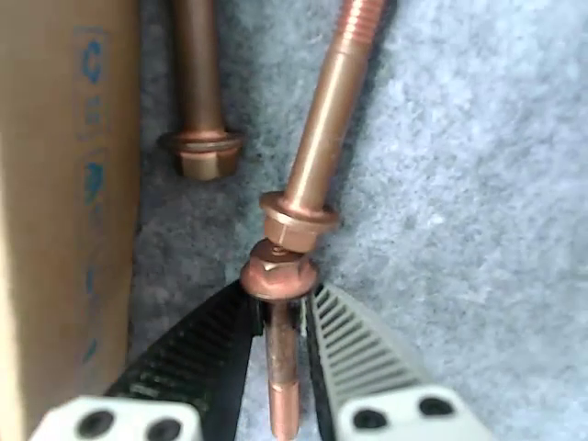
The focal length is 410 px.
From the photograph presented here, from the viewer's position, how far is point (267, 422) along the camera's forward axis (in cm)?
14.6

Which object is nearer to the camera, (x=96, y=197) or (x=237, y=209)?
(x=96, y=197)

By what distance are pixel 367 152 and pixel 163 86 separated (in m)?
0.052

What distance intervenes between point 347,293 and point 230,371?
43mm

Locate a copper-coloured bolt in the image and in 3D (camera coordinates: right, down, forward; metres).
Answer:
(282, 386), at (-0.004, 0.050, 0.127)

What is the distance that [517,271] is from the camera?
117mm

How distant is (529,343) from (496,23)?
0.303ft

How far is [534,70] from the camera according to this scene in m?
0.095

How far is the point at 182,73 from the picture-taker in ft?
0.313

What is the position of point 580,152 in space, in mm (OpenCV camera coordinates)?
(70, -17, 102)

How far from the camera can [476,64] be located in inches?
3.74

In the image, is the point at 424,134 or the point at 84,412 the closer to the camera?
the point at 84,412

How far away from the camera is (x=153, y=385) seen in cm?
8.4

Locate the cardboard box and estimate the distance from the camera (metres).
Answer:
(63, 185), 0.078 metres

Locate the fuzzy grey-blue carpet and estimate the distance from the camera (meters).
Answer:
(479, 185), 0.107 meters

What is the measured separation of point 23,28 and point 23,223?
30mm

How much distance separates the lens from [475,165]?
10.5 centimetres

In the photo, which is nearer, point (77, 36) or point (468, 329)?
point (77, 36)

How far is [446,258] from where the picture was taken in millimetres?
116

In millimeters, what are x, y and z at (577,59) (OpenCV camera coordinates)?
(64, -36, 93)
